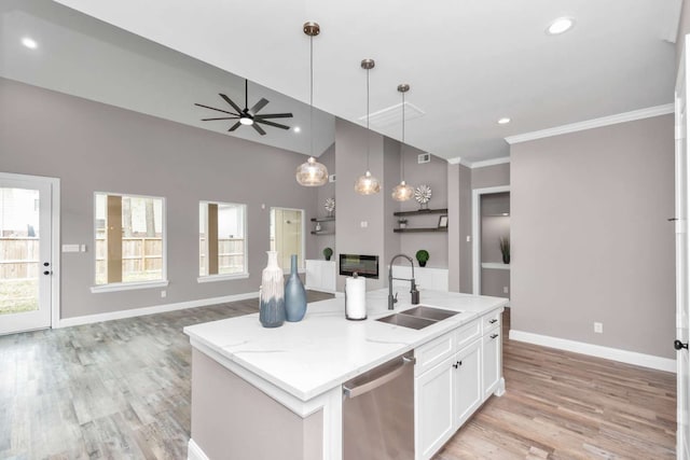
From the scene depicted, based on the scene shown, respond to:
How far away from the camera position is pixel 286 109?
6.58 m

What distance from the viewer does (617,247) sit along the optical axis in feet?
11.3

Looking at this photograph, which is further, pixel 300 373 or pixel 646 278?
pixel 646 278

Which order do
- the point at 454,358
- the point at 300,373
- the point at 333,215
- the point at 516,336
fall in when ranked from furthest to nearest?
the point at 333,215
the point at 516,336
the point at 454,358
the point at 300,373

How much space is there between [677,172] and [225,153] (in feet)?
21.9

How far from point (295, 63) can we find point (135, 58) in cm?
378

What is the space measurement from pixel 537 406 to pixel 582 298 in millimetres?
1751

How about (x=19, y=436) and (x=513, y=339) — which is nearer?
(x=19, y=436)

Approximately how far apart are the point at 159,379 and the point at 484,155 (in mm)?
5243

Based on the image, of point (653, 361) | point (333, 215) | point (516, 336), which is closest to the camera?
point (653, 361)

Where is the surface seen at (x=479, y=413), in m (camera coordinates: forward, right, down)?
(2.46, 1.04, 1.42)

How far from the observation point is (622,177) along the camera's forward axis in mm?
3434

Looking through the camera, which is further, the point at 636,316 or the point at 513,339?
the point at 513,339

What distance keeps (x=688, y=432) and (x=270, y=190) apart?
23.2ft

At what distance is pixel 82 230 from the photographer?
4.94m

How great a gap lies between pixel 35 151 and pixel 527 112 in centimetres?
649

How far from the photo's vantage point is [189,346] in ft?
12.9

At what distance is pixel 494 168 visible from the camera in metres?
5.42

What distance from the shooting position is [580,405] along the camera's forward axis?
2.56 m

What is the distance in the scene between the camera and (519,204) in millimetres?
4078

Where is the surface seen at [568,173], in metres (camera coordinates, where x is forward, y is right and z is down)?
(3.74, 2.64, -0.66)

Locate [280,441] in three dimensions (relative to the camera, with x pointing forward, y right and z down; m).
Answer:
(1.28, -0.26, 0.85)

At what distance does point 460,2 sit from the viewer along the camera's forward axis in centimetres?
177
